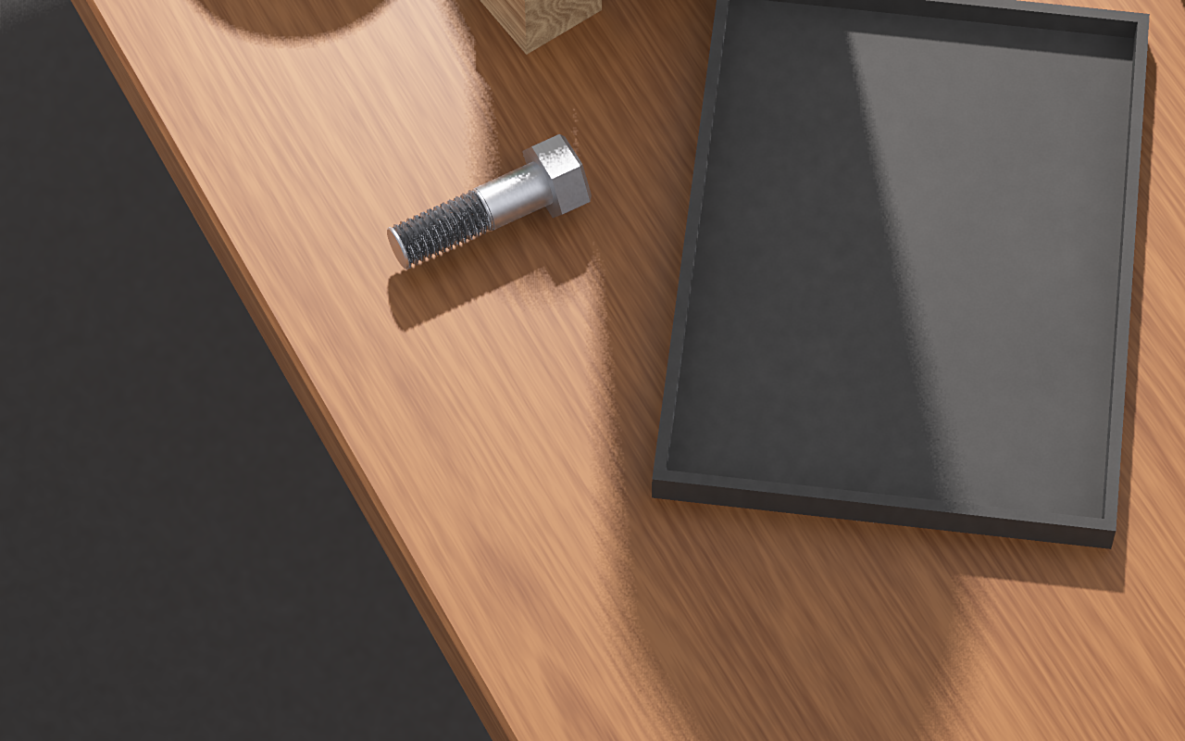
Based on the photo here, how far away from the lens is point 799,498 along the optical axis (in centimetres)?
120.7

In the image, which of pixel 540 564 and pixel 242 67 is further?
pixel 242 67

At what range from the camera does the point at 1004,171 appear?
4.191ft

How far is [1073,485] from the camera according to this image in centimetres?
121.8

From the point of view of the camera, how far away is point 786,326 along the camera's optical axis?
124.8cm

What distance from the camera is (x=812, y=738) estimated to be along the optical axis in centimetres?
117.7

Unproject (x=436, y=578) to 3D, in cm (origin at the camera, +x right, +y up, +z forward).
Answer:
(-5.0, -6.7, 120.5)

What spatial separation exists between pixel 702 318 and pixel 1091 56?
0.172 m

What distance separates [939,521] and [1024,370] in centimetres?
6.6

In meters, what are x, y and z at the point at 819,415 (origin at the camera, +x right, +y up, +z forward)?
(0.075, -0.015, 1.231)

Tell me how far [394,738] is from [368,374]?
79.5 centimetres

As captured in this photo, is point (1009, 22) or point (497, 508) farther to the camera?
point (1009, 22)

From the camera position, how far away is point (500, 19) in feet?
4.295

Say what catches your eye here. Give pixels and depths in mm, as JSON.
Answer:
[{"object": "bolt", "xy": [496, 203], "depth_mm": 1253}]

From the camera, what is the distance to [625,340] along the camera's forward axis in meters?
1.249

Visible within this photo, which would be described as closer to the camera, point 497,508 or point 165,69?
point 497,508

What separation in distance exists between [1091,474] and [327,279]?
26.3cm

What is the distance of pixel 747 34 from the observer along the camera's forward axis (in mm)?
1306
